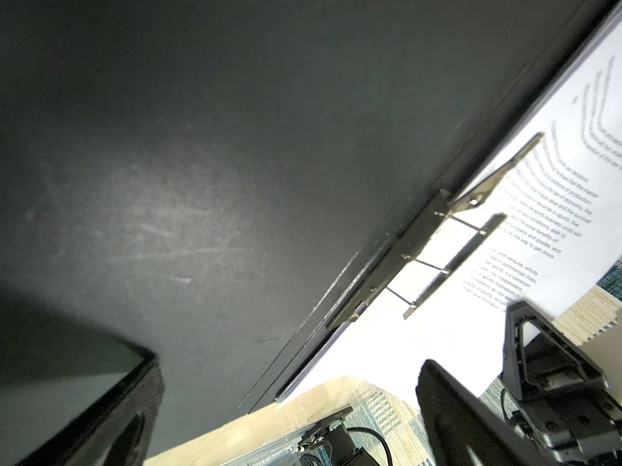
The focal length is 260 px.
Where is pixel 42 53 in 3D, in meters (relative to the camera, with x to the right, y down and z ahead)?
(-0.034, -0.021, 0.030)

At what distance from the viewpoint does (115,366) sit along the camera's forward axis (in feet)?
0.259

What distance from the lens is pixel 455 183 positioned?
0.404 feet

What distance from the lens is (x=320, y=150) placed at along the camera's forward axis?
0.065 metres

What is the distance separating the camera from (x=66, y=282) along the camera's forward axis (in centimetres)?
5.2

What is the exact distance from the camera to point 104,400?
7.0cm

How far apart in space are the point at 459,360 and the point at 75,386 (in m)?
0.293

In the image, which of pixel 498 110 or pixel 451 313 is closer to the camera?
pixel 498 110

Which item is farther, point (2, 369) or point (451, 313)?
point (451, 313)

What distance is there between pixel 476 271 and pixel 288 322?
16.9 cm

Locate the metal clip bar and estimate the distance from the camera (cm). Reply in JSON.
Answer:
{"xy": [455, 262], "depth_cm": 15.7}

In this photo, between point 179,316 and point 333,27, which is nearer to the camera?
point 333,27

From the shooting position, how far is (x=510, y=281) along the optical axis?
0.223 m

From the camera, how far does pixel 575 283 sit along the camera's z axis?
0.738 feet

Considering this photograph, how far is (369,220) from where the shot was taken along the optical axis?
0.103 meters

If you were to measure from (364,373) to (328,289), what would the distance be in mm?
152

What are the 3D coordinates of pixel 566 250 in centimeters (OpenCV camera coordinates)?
(19.3, 1.2, 20.8)

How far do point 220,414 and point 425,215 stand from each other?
0.535 ft
